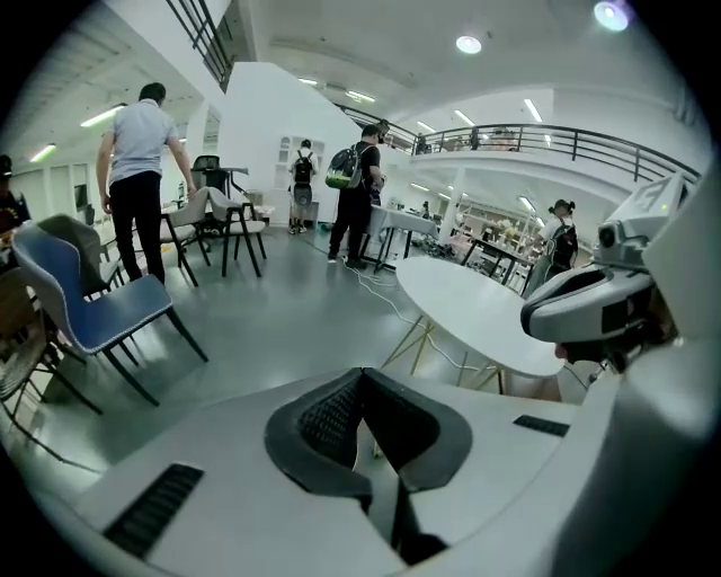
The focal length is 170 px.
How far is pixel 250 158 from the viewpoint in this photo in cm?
268.2

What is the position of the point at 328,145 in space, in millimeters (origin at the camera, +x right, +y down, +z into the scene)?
(-743, -3167, 3195)

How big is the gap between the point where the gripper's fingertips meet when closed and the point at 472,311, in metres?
0.323

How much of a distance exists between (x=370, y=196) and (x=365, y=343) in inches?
61.21

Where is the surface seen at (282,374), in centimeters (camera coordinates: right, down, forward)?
(-41.5, 47.0, 79.1)

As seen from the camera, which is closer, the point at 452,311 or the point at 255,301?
the point at 452,311

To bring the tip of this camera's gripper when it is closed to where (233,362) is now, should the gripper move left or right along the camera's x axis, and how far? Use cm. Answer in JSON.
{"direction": "left", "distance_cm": 70.4}

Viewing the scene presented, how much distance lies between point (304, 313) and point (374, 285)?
2.885 ft

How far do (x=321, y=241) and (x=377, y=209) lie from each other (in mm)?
1456

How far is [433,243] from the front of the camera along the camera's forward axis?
441.7 centimetres

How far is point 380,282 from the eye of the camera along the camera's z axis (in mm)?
1984

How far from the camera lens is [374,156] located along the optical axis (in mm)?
1533

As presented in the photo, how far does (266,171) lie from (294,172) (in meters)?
1.070

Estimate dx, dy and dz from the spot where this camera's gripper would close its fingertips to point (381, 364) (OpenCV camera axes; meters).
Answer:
(0.116, 0.433, 0.879)

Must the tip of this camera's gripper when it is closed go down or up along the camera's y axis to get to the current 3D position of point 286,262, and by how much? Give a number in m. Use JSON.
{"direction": "up", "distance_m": 0.339}

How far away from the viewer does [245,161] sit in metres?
2.666

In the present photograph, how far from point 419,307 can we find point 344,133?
15.210 ft

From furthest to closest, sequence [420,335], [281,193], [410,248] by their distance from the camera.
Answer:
[410,248] → [281,193] → [420,335]

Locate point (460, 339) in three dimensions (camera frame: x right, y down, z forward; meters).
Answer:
(0.158, 0.087, 0.244)

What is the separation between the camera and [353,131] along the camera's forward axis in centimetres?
324.8

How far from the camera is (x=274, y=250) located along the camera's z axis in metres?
2.166

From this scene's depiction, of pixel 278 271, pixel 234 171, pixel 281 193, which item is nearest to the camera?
pixel 278 271

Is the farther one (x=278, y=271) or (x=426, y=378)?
(x=278, y=271)

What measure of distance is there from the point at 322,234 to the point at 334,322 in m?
2.569

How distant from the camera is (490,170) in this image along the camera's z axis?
10.582 feet

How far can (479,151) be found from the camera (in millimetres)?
3228

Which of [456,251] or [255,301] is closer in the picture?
[255,301]
